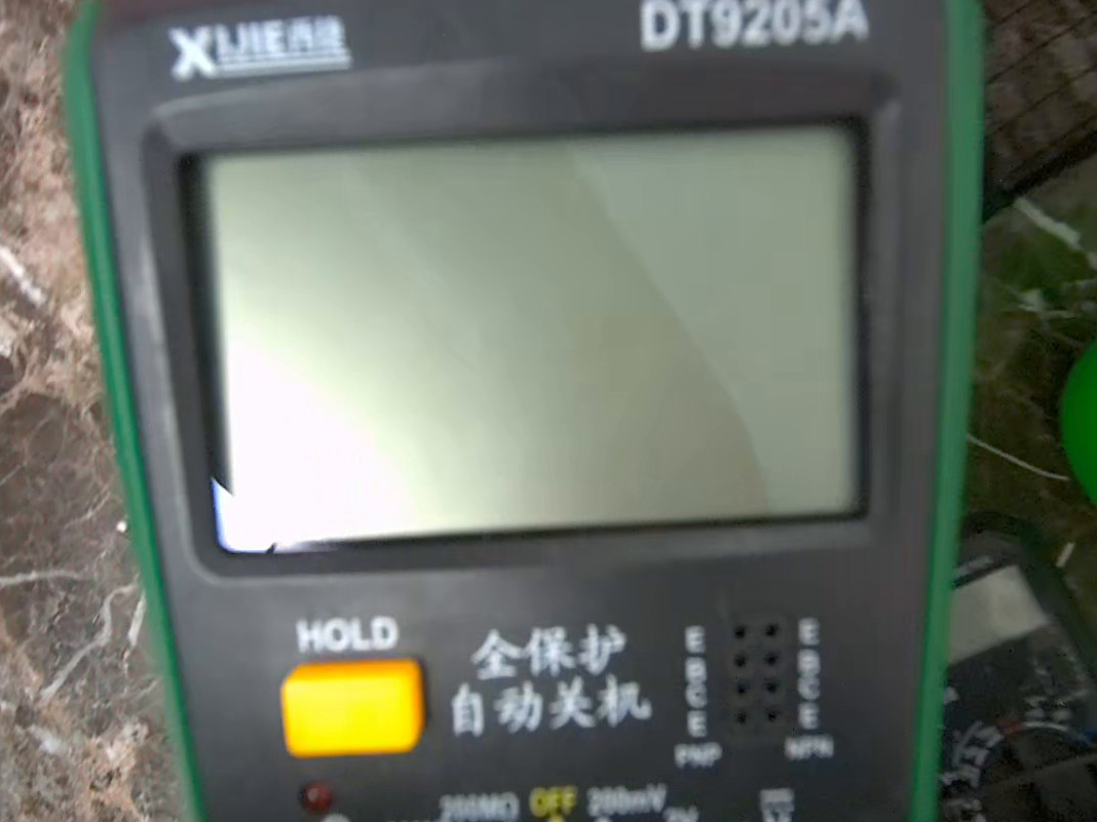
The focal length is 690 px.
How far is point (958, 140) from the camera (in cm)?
6.2
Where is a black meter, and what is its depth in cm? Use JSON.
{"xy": [529, 210], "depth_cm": 6.3}
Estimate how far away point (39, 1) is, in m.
0.26
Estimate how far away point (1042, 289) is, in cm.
24.6
